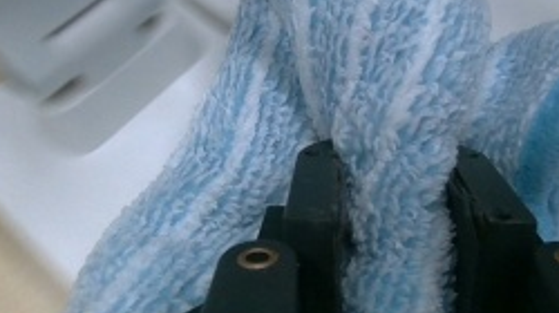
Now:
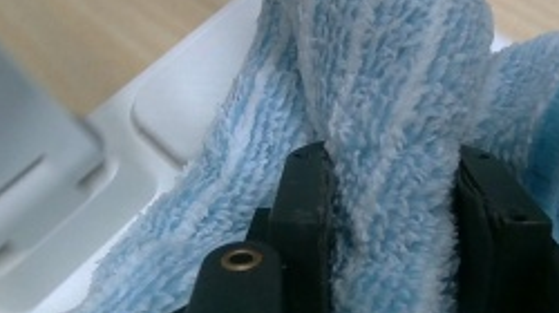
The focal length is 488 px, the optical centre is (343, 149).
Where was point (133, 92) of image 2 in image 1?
out of view
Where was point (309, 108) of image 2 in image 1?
moved
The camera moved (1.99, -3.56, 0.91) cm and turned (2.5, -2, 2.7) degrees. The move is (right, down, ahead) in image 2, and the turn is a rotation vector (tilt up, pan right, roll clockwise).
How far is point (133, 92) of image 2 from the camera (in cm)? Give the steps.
Match in image 1: out of view, so can't triangulate
Estimated depth ~ 17.5 cm
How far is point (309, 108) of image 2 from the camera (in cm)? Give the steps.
Match in image 1: it moved, so can't triangulate
Estimated depth ~ 10.2 cm
